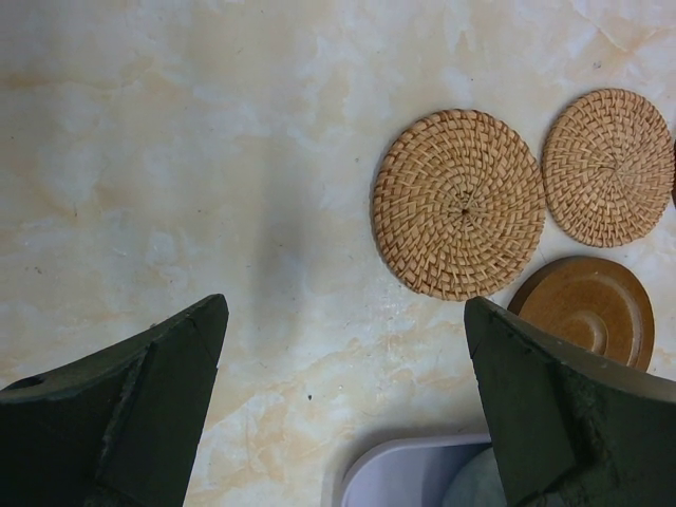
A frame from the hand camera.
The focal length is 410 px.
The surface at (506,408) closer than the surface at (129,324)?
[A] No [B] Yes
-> [B] Yes
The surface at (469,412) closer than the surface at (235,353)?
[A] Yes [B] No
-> [B] No
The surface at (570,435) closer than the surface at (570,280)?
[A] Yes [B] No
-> [A] Yes
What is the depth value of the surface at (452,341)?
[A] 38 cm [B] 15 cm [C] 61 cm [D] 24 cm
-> [D] 24 cm
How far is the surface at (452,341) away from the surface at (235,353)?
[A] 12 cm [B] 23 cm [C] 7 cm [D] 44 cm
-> [A] 12 cm
